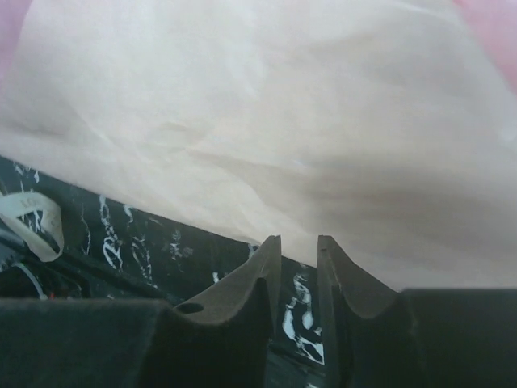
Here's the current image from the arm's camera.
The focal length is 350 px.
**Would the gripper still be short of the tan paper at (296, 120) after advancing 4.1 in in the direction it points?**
no

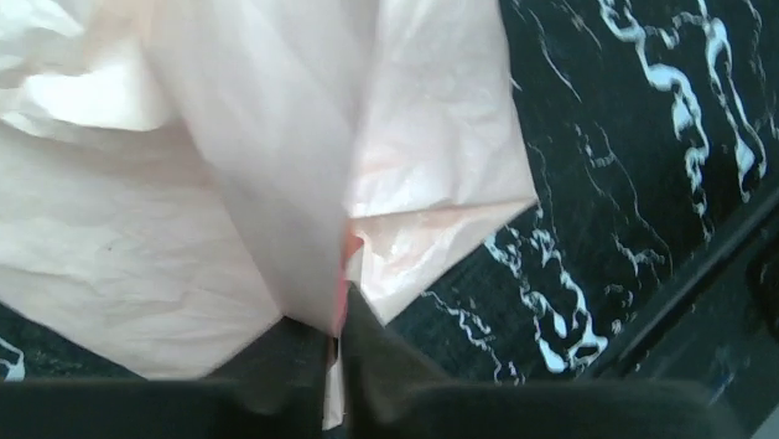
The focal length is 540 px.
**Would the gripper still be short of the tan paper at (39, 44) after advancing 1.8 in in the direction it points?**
yes

